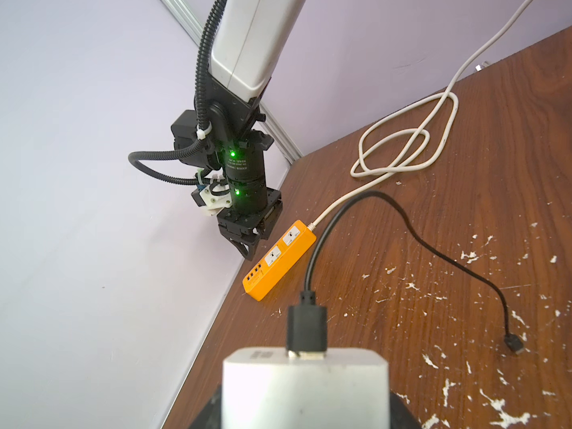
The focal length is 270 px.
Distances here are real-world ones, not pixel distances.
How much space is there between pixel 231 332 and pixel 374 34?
0.574 metres

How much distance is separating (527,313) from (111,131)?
64.4 cm

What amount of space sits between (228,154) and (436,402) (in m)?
0.338

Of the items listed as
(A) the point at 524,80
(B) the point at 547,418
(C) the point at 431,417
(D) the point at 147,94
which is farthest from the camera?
(D) the point at 147,94

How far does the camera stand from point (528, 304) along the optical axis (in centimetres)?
21.8

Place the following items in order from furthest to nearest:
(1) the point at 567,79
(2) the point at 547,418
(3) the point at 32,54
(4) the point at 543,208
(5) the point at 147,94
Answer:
(5) the point at 147,94 → (3) the point at 32,54 → (1) the point at 567,79 → (4) the point at 543,208 → (2) the point at 547,418

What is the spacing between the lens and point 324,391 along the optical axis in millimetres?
66

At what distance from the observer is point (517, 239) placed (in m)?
0.258

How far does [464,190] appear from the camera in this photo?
1.110 feet

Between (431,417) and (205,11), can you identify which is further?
(205,11)

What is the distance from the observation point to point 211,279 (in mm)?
595

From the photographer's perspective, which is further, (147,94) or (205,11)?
(205,11)

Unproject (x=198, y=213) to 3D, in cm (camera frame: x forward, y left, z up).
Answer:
(60.3, 18.8, -0.3)

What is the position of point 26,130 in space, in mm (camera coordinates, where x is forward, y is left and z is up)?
(447, 390, 115)

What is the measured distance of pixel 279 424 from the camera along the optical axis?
65mm

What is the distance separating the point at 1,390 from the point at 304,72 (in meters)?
0.721

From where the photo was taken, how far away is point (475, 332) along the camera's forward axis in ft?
0.757

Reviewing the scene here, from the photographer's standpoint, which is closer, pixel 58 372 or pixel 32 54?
pixel 58 372

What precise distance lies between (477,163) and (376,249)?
169 millimetres

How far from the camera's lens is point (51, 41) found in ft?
1.610

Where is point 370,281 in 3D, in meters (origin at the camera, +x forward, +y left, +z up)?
(0.348, -0.115, -0.085)

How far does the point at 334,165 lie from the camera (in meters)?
0.617

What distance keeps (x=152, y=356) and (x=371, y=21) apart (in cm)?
69.4
